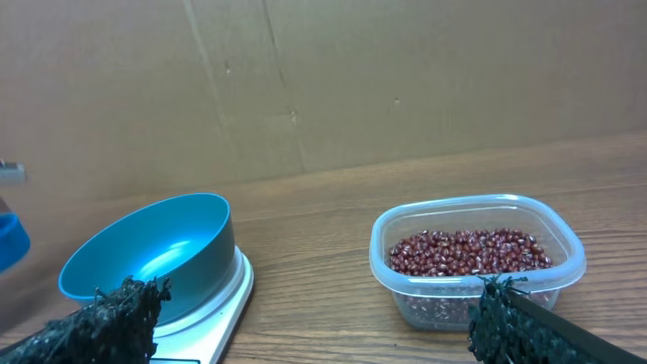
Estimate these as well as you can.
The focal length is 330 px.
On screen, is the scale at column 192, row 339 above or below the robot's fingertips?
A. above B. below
B. below
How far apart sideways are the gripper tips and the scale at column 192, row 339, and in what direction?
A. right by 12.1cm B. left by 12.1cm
B. left by 12.1cm
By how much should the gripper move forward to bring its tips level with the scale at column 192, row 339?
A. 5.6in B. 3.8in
A. 5.6in
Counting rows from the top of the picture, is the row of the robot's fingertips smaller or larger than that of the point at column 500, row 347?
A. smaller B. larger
A. smaller
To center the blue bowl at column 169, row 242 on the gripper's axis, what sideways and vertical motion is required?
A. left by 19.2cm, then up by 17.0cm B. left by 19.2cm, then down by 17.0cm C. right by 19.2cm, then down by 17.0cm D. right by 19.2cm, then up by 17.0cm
B. left by 19.2cm, then down by 17.0cm
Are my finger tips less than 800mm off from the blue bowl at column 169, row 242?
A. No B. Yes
B. Yes
